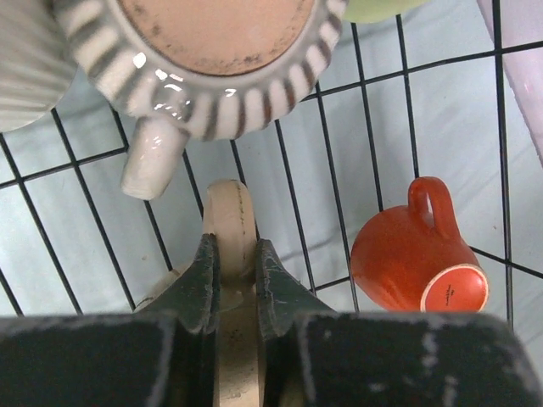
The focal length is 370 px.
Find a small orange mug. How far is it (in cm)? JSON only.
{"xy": [416, 271], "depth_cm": 18.3}
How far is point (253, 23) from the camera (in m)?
0.11
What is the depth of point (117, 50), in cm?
10.8
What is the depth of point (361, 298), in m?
0.26
